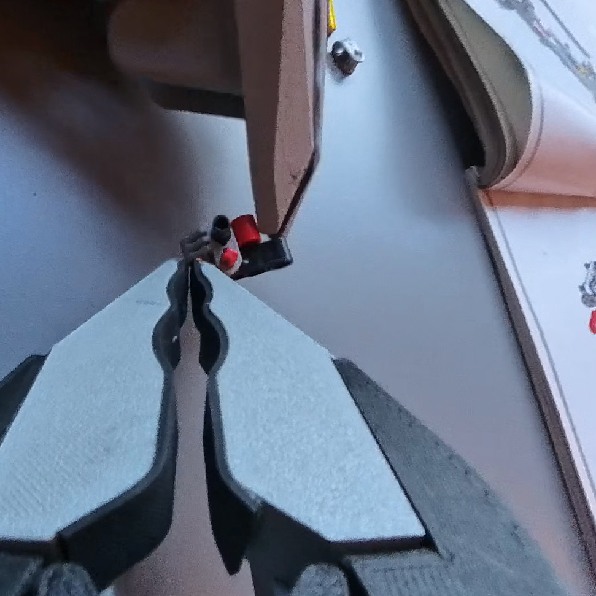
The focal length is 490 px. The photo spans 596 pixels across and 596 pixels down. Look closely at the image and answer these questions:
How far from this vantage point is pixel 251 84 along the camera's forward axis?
129mm

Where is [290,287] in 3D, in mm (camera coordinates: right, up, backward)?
(-5, 4, -193)

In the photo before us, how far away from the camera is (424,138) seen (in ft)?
0.866

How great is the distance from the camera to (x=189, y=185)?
0.182 metres

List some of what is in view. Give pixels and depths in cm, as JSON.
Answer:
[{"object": "thin dark pin", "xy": [194, 240], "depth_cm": 14.8}, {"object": "glossy open manual", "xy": [559, 105], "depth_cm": 25.7}]

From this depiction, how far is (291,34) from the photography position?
0.125 meters

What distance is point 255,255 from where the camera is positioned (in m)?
0.150

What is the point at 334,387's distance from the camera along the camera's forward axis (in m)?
0.092

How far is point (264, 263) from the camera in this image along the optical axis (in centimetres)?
15.0

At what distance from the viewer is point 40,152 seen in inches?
6.07
